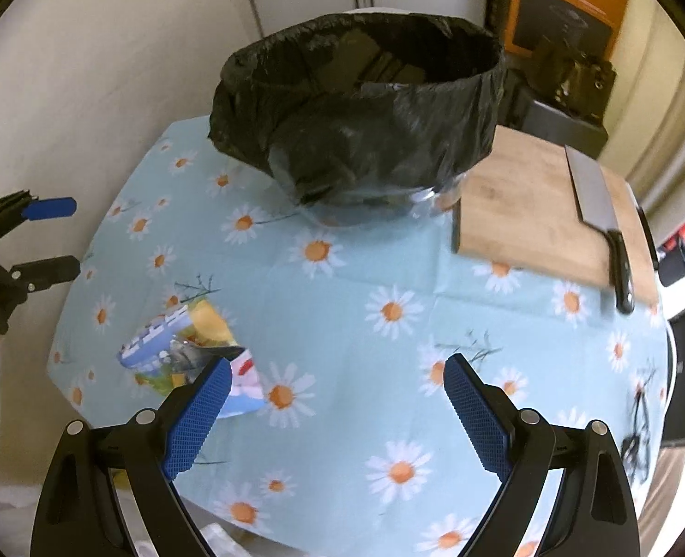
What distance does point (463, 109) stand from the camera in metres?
0.15

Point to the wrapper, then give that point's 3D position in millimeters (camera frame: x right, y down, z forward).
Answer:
(186, 347), at (-130, 58, 207)

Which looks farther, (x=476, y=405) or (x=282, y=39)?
(x=282, y=39)

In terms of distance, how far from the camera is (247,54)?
198 mm

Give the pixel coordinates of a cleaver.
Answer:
(602, 218)

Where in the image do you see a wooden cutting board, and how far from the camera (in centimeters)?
(532, 223), 27.9 centimeters

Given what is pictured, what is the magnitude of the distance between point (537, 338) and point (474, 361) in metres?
0.08

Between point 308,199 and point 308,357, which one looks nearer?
point 308,199

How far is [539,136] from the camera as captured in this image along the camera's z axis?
67.9 cm

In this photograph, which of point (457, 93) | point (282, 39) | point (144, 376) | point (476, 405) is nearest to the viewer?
point (476, 405)

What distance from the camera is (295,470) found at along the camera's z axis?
0.22 metres

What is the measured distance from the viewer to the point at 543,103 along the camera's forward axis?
0.58 meters

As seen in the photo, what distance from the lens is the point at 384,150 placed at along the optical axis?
17.0 cm

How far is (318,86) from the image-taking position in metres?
0.31

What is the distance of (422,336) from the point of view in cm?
25.9

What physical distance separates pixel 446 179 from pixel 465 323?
0.14m

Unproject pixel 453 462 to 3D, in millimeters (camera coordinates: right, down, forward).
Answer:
(102, 167, 205)

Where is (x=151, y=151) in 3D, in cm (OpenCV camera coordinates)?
(-39.9, -26.9, 45.5)

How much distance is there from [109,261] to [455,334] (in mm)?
498

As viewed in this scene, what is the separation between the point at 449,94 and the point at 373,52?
0.23 meters
